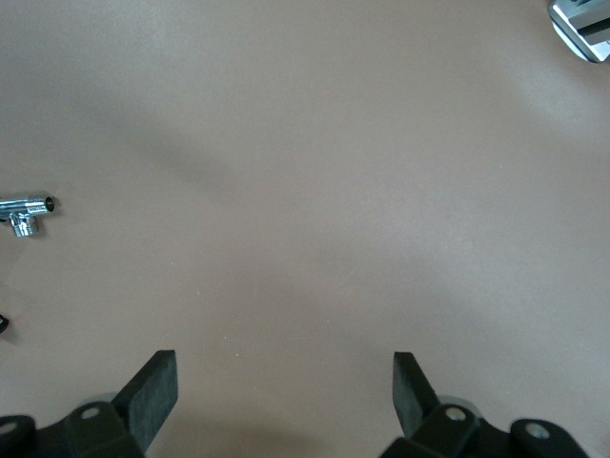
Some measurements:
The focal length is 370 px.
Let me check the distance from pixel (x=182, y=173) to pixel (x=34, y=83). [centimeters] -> About 15.2 cm
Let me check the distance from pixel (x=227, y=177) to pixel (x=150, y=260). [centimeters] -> About 12.0 cm
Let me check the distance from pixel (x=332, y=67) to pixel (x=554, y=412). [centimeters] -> About 50.7 cm
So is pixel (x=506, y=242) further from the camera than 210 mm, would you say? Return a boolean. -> True
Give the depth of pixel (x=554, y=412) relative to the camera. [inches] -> About 18.7 in
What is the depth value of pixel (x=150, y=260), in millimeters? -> About 385 mm
